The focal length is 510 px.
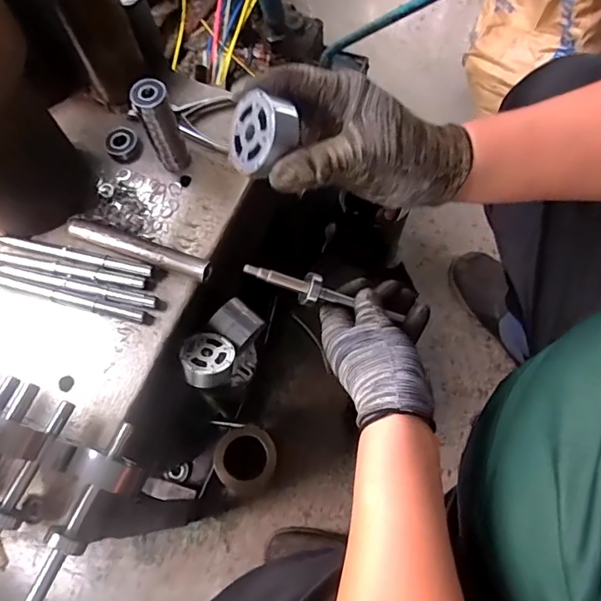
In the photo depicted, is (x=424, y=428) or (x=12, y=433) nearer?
(x=12, y=433)

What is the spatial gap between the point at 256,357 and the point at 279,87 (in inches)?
22.80

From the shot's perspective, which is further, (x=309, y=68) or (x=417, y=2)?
(x=417, y=2)

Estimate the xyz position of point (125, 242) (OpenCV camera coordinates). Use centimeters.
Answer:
(-16.1, -5.4, 46.8)

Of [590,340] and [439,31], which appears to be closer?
[590,340]

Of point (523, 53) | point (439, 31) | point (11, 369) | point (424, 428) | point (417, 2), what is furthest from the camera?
point (439, 31)

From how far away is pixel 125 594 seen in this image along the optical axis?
0.765 metres

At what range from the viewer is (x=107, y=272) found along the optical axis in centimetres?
46.9

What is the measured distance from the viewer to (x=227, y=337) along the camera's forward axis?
0.506 m

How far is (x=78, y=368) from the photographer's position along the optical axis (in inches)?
17.63

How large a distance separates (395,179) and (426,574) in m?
0.265

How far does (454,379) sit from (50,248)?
2.177 feet

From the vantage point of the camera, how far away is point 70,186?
0.513 meters

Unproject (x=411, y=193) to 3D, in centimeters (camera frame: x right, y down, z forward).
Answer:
(7.9, -7.6, 36.1)

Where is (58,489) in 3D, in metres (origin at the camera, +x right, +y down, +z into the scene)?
(-0.197, 0.154, 0.412)

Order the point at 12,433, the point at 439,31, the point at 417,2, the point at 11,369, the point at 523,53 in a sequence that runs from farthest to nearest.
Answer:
the point at 439,31, the point at 523,53, the point at 417,2, the point at 11,369, the point at 12,433

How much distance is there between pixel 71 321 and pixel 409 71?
35.27 inches

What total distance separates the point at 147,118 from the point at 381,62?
29.59 inches

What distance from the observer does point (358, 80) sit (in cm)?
34.6

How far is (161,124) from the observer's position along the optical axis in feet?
1.516

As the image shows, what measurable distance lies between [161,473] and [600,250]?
68.3 cm

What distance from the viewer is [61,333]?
0.461m

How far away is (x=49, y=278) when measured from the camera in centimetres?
46.8
